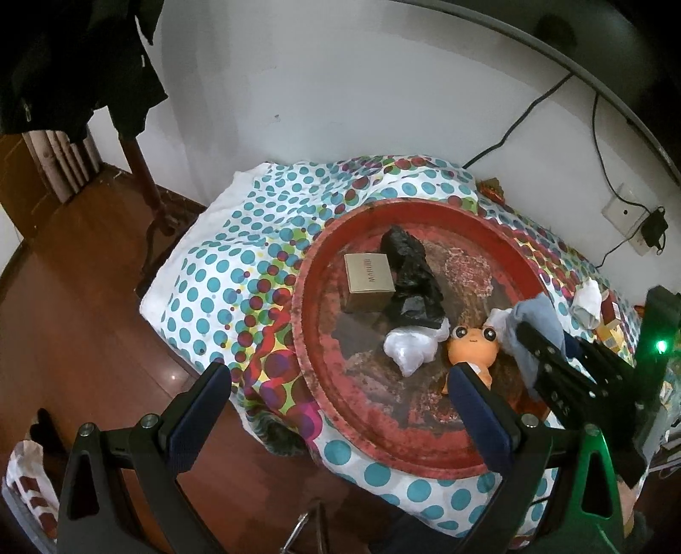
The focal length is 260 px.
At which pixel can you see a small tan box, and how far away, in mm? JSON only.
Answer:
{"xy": [369, 279], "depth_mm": 244}

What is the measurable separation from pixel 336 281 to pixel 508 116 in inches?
15.95

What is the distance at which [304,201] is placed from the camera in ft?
1.765

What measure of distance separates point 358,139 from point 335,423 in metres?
0.526

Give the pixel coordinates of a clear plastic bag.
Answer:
(410,345)

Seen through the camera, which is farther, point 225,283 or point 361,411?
point 225,283

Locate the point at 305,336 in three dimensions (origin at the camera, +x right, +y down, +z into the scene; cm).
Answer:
(-3.1, 4.3, 23.7)

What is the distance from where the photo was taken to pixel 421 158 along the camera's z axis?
40.9 cm

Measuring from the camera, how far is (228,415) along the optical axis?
2.430ft

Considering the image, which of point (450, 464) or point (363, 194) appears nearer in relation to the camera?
point (450, 464)

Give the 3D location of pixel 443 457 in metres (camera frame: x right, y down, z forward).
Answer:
(0.100, 0.162, 0.200)

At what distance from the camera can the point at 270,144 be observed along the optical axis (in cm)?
61.0

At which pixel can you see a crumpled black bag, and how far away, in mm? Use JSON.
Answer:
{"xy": [410, 277], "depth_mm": 246}

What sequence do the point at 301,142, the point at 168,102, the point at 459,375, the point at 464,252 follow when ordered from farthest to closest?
the point at 168,102, the point at 301,142, the point at 464,252, the point at 459,375

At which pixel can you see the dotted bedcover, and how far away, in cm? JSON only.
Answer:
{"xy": [204, 272], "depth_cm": 40.0}

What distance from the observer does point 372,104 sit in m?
0.416

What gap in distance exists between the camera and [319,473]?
0.672m

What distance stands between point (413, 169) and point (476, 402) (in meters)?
0.406

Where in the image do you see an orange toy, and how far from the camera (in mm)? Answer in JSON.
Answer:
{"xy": [473, 345], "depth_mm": 221}

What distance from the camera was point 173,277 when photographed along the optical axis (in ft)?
1.388

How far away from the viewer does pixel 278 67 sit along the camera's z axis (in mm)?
413

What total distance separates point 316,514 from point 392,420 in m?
0.511
